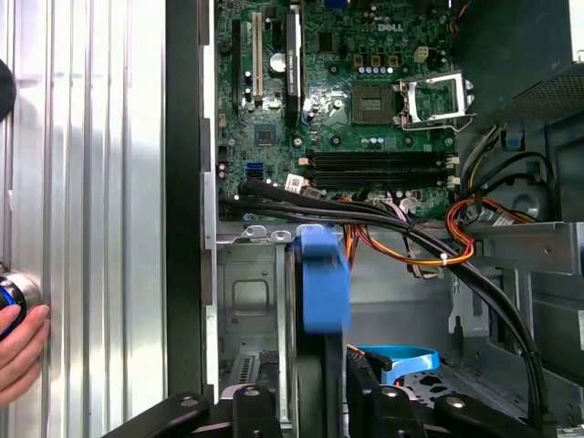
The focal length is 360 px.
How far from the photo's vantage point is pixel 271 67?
0.36 meters

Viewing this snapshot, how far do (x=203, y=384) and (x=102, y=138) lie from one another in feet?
0.95

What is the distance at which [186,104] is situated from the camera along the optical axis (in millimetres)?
204

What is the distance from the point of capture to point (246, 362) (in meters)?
0.33

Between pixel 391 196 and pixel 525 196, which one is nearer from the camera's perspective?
pixel 391 196

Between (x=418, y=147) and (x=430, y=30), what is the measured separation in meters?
0.13

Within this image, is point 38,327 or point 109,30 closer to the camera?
point 38,327

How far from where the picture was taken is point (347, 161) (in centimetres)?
36.1

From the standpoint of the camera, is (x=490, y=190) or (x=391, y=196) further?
(x=490, y=190)

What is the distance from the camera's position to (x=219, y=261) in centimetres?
36.8

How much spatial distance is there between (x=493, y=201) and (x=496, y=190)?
6.5 cm

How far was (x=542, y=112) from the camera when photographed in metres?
0.33

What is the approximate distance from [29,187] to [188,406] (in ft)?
1.21

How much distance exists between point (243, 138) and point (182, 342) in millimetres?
222

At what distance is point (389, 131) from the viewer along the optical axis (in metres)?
0.37

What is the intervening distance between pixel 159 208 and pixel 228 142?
0.10 meters

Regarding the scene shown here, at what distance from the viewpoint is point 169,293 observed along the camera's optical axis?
197mm

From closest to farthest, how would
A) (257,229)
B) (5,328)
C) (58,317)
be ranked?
(257,229) < (5,328) < (58,317)

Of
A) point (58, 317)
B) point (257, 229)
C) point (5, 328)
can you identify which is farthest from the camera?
point (58, 317)

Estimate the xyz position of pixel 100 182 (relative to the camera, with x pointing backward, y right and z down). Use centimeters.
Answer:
(-36.9, -19.7, -4.1)

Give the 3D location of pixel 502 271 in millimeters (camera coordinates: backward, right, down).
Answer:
(-332, 195, 45)

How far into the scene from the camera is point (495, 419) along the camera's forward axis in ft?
0.31

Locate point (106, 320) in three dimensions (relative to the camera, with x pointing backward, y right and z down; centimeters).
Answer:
(-36.4, -18.9, 9.9)
